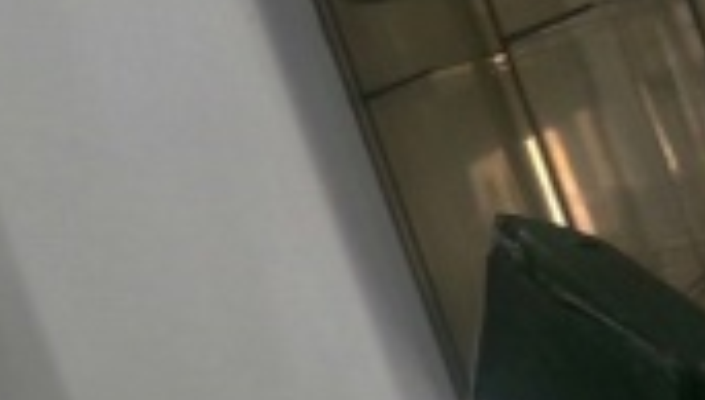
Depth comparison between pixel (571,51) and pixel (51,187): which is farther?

pixel (571,51)

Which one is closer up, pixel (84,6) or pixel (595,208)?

pixel (84,6)

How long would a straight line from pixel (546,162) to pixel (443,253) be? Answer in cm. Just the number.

3.2

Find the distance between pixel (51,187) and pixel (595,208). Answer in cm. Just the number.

11.0

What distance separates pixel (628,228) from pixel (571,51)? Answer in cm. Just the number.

3.7

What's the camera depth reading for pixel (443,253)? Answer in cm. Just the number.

21.6

